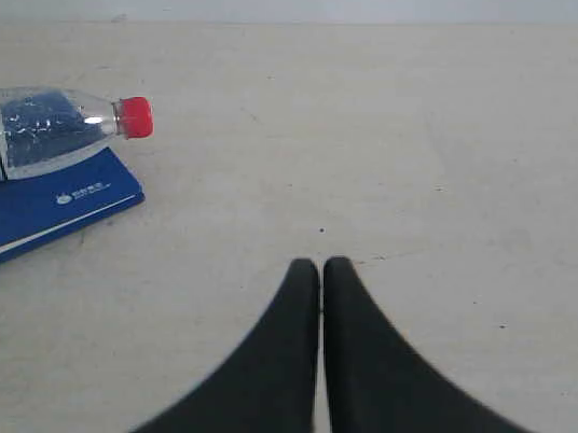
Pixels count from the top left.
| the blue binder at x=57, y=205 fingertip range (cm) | 31.3 |
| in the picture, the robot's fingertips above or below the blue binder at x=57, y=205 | below |
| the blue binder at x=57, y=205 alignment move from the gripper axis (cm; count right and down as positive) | (-18.4, 9.0) |
